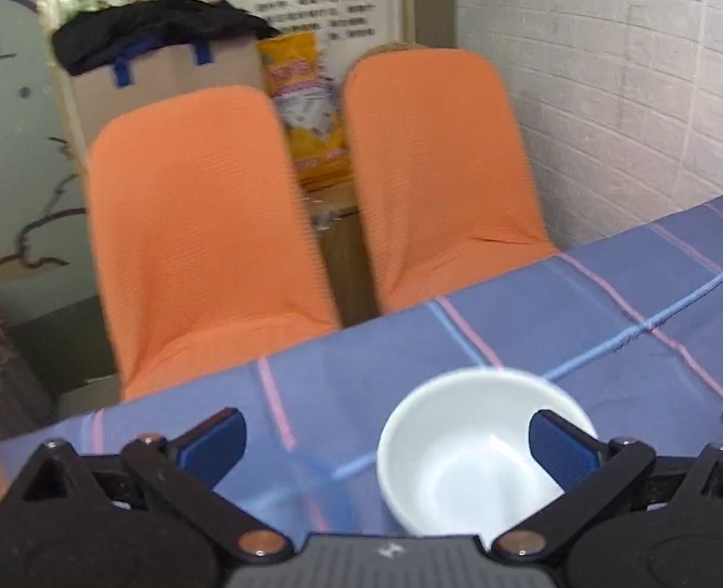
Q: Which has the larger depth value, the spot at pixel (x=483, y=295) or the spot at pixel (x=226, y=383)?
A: The farther one is the spot at pixel (x=483, y=295).
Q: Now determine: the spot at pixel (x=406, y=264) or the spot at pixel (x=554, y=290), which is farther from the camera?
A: The more distant is the spot at pixel (x=406, y=264).
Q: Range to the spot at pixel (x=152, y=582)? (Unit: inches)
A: Its depth is about 1.8 inches.
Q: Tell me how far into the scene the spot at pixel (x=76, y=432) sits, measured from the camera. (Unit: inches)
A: Around 11.1 inches.
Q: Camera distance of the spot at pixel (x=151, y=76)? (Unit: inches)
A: The spot at pixel (x=151, y=76) sits about 29.3 inches away.
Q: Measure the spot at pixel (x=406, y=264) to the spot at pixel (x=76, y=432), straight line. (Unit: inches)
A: 24.2 inches or so.
